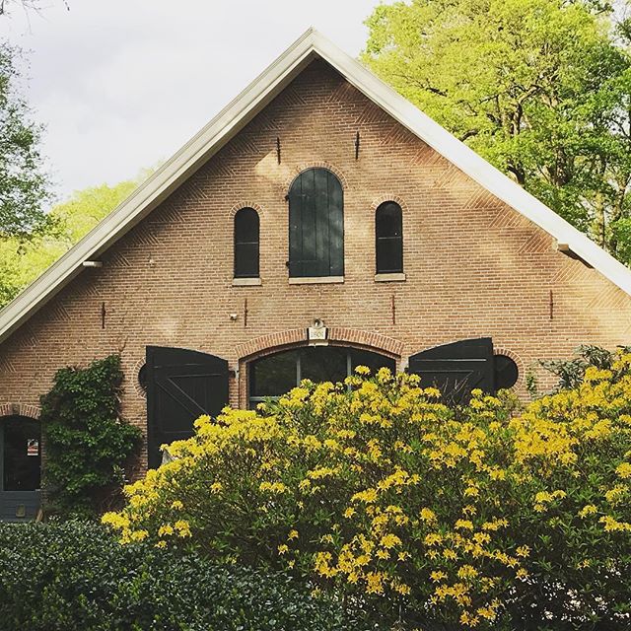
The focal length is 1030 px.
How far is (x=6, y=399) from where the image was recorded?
1795cm

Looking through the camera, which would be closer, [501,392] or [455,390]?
[501,392]

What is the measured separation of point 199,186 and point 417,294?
13.6 feet

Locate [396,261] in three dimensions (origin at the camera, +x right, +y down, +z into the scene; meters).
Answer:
(1.36, -0.90, 17.28)

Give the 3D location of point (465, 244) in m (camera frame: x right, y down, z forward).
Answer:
(2.47, -1.18, 17.03)

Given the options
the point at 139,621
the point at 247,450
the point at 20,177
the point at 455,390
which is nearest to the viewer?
the point at 139,621

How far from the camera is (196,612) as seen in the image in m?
7.59

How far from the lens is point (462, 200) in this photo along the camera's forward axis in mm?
17047

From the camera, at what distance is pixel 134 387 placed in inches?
698

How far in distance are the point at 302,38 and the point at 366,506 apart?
10.3 meters

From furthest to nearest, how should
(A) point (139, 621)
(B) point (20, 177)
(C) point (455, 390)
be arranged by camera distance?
(B) point (20, 177)
(C) point (455, 390)
(A) point (139, 621)

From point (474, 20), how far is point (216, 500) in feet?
78.8

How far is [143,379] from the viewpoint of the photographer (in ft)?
58.3

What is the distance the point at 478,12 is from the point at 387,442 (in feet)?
77.7

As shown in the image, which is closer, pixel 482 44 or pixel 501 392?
pixel 501 392

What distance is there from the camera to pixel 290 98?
17547 mm

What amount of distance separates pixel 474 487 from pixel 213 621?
232cm

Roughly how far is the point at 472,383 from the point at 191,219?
5484mm

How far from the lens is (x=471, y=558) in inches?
322

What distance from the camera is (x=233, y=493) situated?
354 inches

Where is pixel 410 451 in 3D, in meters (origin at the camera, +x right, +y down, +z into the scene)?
(0.81, 1.15, 8.79)

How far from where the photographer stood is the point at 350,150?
57.1 feet

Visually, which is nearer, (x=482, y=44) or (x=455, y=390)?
(x=455, y=390)
